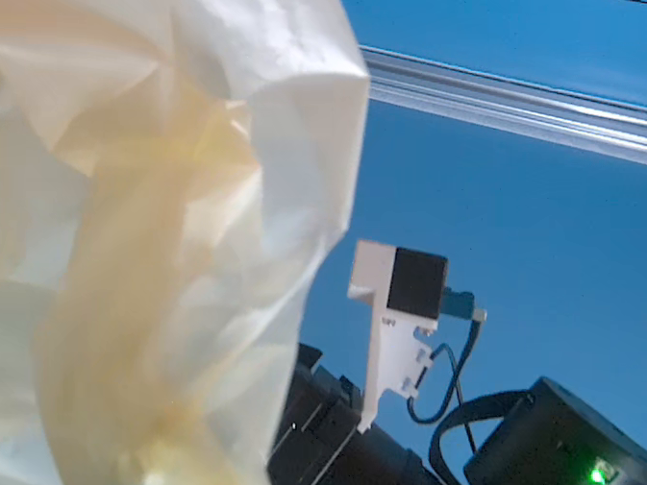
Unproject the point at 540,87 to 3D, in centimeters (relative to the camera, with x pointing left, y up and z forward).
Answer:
(-24.0, 17.6, 86.5)

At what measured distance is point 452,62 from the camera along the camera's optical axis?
0.850 metres

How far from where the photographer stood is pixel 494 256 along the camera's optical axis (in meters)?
0.863

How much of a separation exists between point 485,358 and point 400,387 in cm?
49.6

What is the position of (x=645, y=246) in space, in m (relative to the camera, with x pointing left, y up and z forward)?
(-0.341, 0.003, 0.877)

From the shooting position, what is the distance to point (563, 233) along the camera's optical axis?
34.38 inches

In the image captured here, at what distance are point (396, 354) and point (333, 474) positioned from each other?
64 mm

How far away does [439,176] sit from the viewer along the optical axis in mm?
878

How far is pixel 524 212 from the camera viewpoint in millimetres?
876

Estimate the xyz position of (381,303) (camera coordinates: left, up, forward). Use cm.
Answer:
(-2.4, -2.8, 35.2)

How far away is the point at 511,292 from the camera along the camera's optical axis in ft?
2.805

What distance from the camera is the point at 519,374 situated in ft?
2.750

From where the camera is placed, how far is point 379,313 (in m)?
0.352

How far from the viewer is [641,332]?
2.816ft
